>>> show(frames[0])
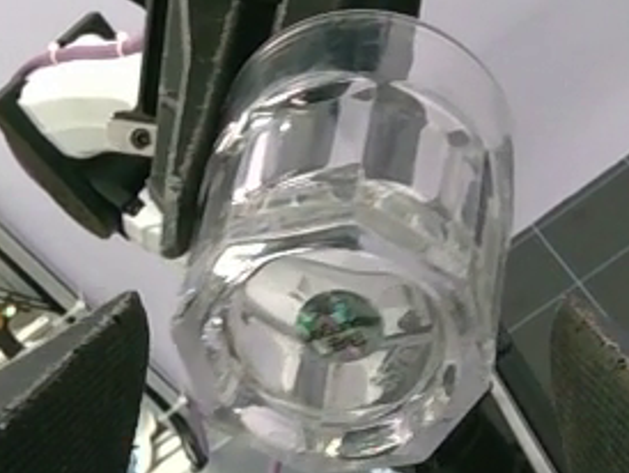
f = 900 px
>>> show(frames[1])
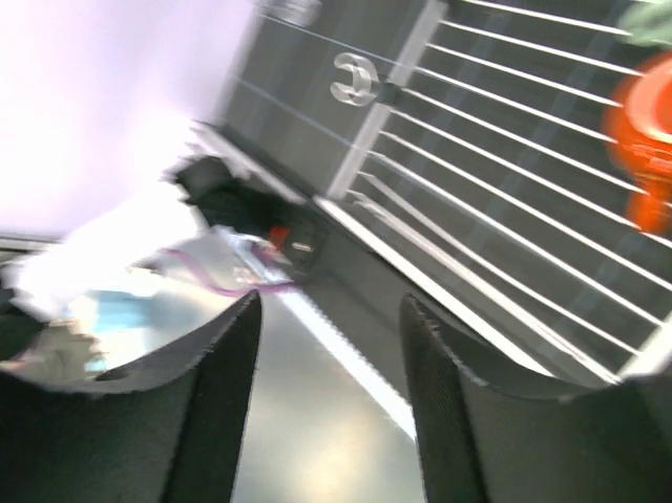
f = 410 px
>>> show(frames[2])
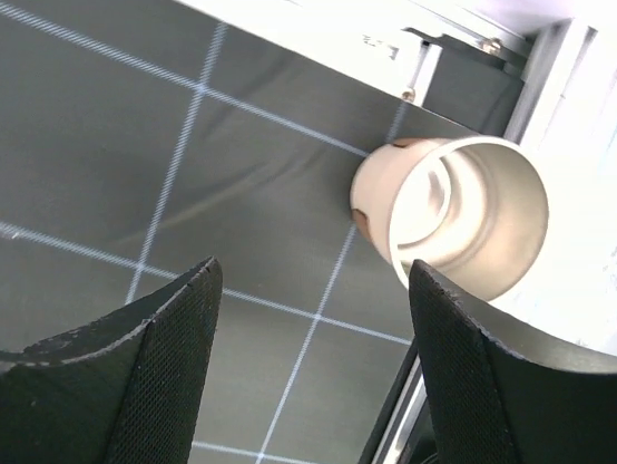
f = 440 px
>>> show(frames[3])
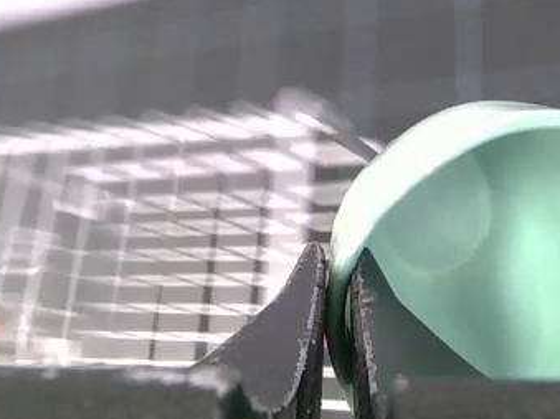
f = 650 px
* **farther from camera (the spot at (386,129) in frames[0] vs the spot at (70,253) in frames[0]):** the spot at (70,253) in frames[0]
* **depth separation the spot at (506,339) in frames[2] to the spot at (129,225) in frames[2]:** 162 mm
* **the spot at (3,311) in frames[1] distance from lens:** 399 mm
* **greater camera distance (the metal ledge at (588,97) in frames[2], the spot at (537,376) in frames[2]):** the metal ledge at (588,97) in frames[2]
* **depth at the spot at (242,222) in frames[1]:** 516 mm
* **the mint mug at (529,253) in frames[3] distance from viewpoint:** 173 mm
